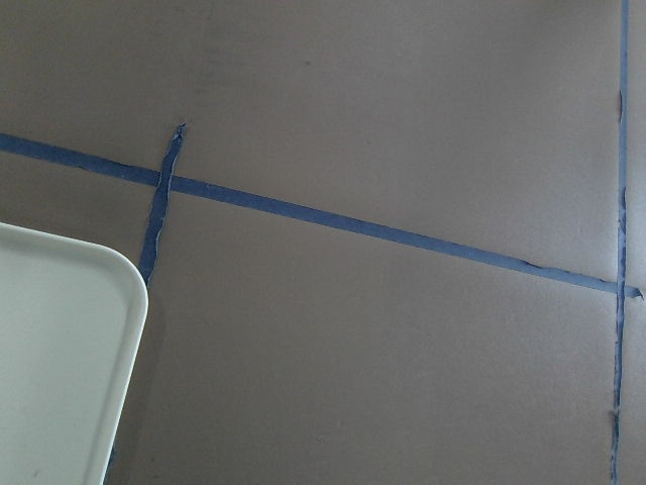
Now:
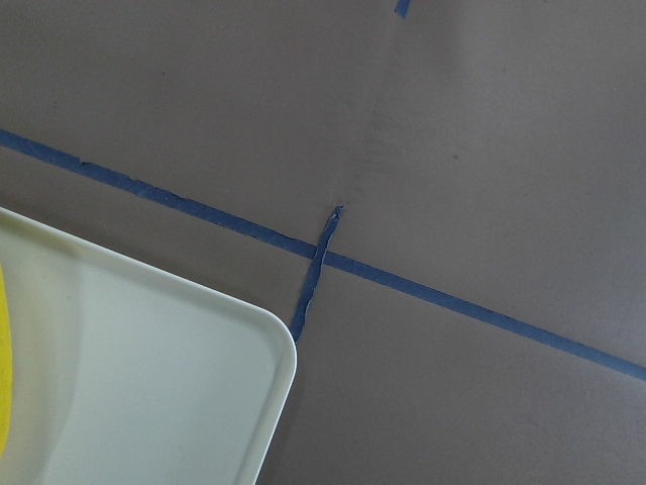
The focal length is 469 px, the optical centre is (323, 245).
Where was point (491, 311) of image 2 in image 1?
[361, 221]
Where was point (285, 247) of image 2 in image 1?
[121, 175]
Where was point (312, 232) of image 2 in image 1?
[152, 157]
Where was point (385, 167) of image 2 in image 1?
[229, 78]
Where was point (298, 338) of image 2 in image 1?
[150, 274]
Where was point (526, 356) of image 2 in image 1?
[401, 261]
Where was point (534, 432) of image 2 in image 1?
[416, 335]
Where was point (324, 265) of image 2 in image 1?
[171, 191]
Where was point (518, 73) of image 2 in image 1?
out of view
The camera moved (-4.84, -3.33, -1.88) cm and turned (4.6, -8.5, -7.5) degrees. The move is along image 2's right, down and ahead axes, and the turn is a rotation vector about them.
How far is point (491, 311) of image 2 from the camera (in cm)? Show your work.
In image 1: (361, 221)
Lens distortion: small
With the camera's turn undone = (361, 221) rotated by (-4.6, 8.5, 7.5) degrees = (433, 268)
Disparity in x = 433 − 491 = -58 px
Pixels from centre = 433 − 323 = 110 px
Depth = (focal length × move right − pixels from centre × move ahead) / disparity = (469 × (-4.84) − 110 × (-1.88)) / (-58) = (-2269.96 − (-206.8)) / (-58) = -2063.16 / (-58) = 35.6 cm
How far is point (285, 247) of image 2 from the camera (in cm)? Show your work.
In image 1: (121, 175)
Lens distortion: small
With the camera's turn undone = (121, 175) rotated by (-4.6, 8.5, 7.5) degrees = (208, 196)
Disparity in x = 208 − 285 = -77 px
Pixels from centre = 208 − 323 = -115 px
Depth = (focal length × move right − pixels from centre × move ahead) / disparity = (469 × (-4.84) − (-115) × (-1.88)) / (-77) = (-2269.96 − 216.2) / (-77) = -2486.16 / (-77) = 32.3 cm
